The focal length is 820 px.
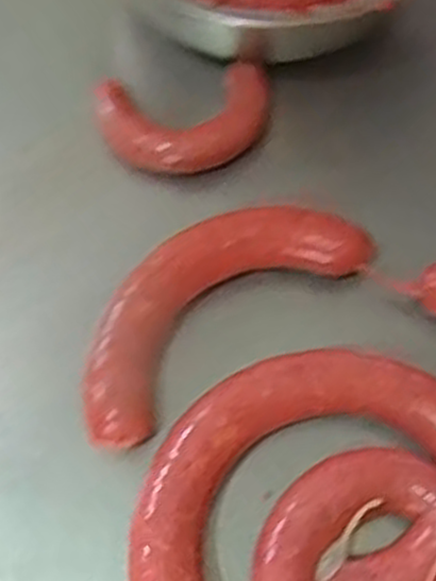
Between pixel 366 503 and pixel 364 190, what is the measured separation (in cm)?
28.9

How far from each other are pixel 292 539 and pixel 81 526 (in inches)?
5.63

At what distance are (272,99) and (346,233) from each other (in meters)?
0.165

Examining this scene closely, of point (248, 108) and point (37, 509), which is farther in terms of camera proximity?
point (248, 108)

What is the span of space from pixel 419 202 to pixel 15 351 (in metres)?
0.360

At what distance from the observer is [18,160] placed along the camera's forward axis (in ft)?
2.177

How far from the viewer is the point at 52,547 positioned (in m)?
0.547

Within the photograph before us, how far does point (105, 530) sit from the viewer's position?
0.556m

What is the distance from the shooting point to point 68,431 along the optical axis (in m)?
0.578

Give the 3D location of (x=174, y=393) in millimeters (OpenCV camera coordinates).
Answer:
(-29, 70, 564)

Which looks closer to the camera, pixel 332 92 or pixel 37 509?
pixel 37 509

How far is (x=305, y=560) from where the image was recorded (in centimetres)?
50.4

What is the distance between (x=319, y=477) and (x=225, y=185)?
259 mm

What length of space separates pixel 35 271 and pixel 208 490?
8.72 inches

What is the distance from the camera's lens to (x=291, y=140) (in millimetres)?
694

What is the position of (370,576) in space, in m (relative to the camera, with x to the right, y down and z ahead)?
(0.092, 0.172, 0.501)

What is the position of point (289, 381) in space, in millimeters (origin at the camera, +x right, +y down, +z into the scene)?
(47, 60, 540)

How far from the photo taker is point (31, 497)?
1.834ft

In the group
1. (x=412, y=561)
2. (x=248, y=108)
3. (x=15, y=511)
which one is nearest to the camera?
(x=412, y=561)

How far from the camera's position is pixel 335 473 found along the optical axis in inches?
20.69

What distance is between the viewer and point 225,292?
58.1cm

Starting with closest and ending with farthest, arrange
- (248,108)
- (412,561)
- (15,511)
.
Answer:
(412,561), (15,511), (248,108)

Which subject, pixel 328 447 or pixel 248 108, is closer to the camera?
pixel 328 447
